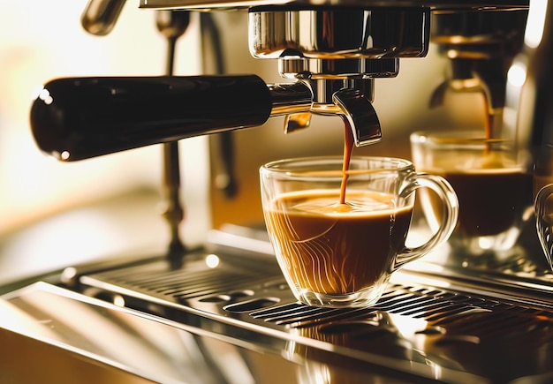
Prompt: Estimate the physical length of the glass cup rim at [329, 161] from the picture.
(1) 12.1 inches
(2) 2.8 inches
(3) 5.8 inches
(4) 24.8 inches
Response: (2) 2.8 inches

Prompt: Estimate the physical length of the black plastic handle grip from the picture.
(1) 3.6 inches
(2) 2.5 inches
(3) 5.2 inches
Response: (1) 3.6 inches

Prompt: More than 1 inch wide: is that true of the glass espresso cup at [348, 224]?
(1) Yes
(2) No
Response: (1) Yes

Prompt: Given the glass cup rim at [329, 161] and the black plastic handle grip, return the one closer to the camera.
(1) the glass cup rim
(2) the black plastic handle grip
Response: (2) the black plastic handle grip

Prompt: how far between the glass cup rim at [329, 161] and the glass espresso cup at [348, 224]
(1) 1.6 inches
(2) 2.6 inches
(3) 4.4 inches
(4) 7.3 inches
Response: (2) 2.6 inches

